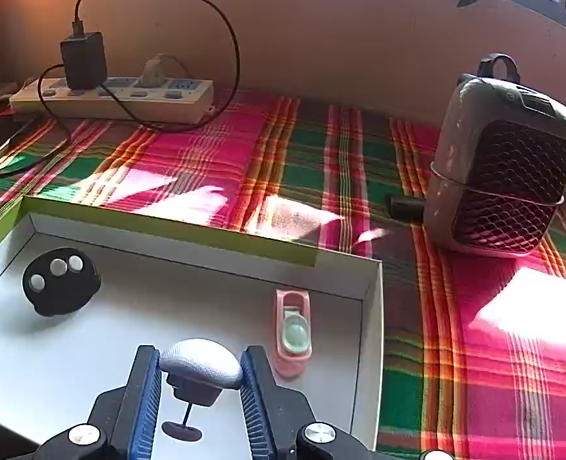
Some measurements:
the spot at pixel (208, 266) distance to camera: 9.7 inches.
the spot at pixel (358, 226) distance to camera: 12.0 inches.
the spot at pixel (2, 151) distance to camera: 12.9 inches.
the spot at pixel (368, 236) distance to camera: 11.7 inches.
